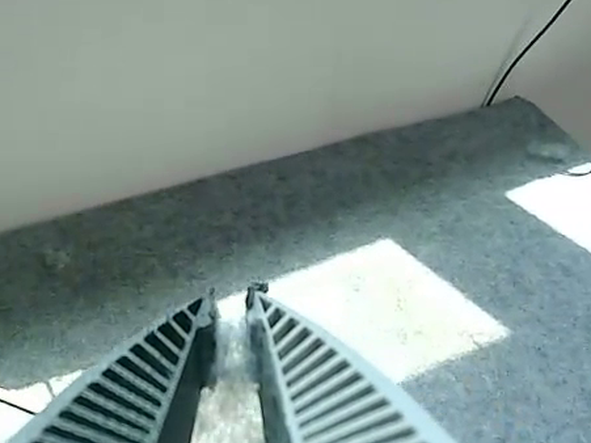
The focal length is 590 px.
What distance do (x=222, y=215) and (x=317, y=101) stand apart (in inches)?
5.30

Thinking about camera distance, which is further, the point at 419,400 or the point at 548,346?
the point at 548,346

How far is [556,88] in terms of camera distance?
2.404 feet

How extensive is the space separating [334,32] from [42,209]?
268 millimetres

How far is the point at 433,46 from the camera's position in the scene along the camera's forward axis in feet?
1.828

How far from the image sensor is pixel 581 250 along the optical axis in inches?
20.59

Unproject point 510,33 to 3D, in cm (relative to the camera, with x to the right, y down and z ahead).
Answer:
(21.3, -18.7, 60.8)

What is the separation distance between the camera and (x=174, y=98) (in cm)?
43.6

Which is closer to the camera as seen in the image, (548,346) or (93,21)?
(93,21)

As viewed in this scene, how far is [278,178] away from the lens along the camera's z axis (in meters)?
0.532

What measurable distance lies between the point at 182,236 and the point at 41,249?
0.353 ft

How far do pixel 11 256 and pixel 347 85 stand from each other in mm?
316

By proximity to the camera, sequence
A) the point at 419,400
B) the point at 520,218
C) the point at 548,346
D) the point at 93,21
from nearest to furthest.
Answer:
the point at 93,21
the point at 419,400
the point at 548,346
the point at 520,218

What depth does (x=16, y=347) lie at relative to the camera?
1.245ft

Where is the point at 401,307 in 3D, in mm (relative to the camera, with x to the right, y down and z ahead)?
(79, 64, 451)

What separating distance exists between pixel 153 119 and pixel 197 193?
0.085 meters

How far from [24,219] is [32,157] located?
0.199 ft

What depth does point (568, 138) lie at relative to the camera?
25.19 inches

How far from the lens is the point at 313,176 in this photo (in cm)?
54.1

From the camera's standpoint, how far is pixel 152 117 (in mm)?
437

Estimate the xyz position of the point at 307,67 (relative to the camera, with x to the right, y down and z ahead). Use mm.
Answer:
(10, -127, 488)

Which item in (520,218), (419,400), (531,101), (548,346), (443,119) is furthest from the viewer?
(531,101)
